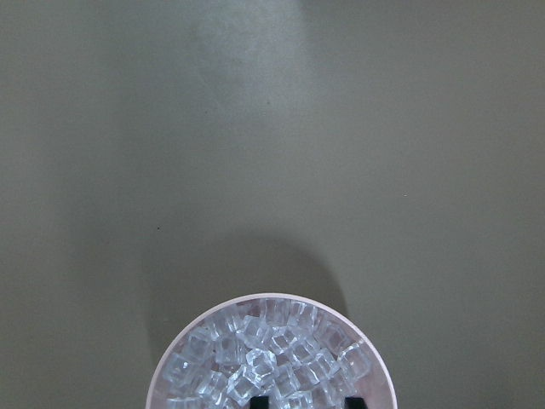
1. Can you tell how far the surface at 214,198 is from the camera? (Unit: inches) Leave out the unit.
16.1
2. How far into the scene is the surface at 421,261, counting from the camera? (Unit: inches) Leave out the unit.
16.0
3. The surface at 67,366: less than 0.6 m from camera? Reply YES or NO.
YES
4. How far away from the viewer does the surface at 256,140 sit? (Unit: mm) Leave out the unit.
410
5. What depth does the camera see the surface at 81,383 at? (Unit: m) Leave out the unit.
0.402
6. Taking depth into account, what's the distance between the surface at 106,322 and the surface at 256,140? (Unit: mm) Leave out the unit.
244
